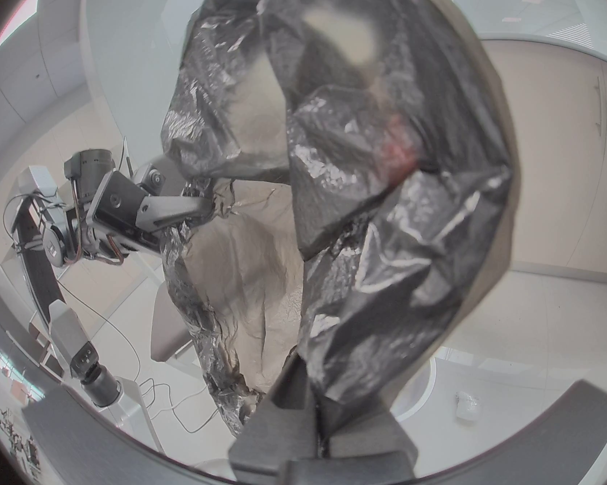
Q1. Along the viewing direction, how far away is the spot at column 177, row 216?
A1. 133 mm

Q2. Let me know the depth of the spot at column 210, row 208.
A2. 137 mm

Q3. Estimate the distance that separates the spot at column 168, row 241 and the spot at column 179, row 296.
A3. 47 mm

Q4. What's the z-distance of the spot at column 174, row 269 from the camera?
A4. 134 mm

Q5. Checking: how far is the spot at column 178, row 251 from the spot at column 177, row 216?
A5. 27 mm

